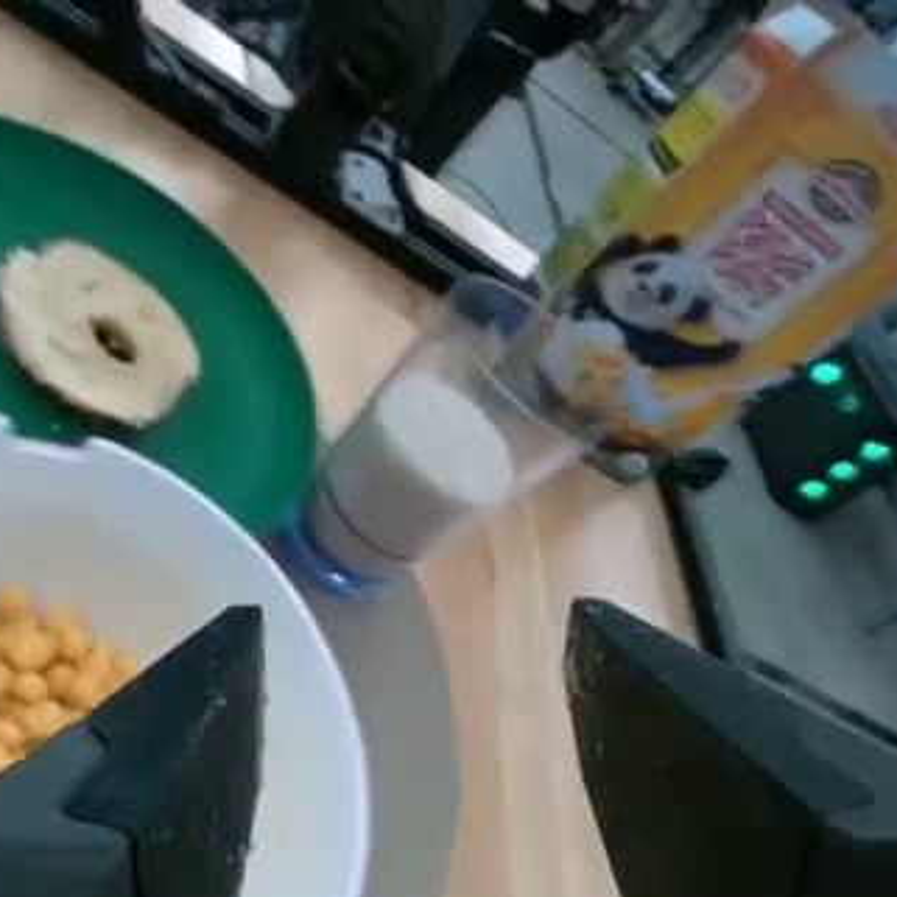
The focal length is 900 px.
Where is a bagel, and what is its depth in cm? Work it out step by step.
Pixel: (96, 333)
Opposite edges: (0, 263), (177, 395)
Size in pixels = sqrt((177 - 0)^2 + (395 - 263)^2) = 221 px
Real size: about 9.5 cm
Depth = focal length * real size / size in pixels = 900 * 9.5 / 221 = 38.7 cm
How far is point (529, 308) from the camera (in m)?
0.391
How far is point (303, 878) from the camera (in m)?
0.256
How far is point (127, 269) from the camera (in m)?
0.442
